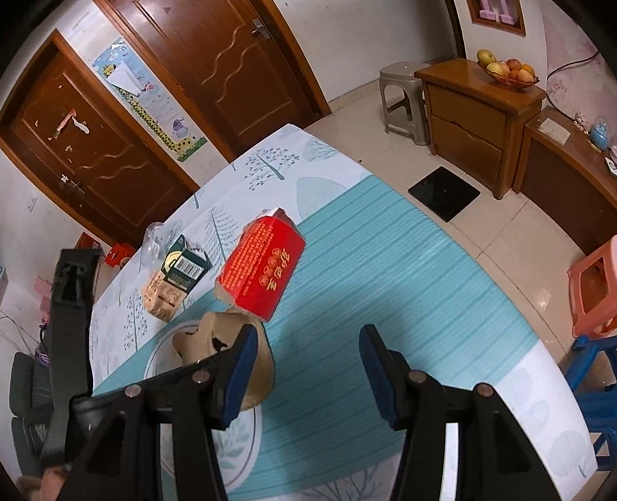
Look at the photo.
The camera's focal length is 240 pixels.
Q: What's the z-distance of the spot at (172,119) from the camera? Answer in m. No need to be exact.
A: 1.28 m
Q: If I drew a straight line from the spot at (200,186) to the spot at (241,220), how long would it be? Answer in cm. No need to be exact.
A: 166 cm
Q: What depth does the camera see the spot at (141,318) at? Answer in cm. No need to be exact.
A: 31 cm
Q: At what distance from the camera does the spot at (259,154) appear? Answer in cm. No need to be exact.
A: 39 cm
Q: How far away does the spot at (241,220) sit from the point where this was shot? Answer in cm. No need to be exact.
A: 31 cm
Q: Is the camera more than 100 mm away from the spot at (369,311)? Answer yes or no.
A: yes
